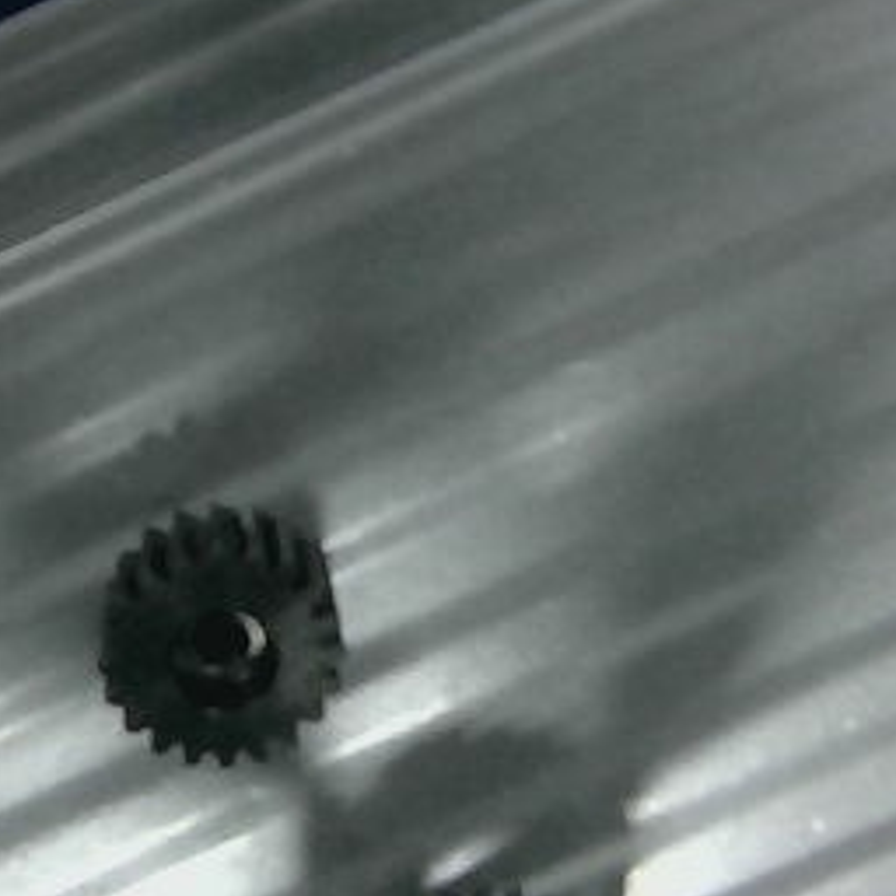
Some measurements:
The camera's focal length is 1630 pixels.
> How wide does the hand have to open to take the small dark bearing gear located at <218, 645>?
0.8in.
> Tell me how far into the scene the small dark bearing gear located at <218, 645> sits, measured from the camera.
5.7in.
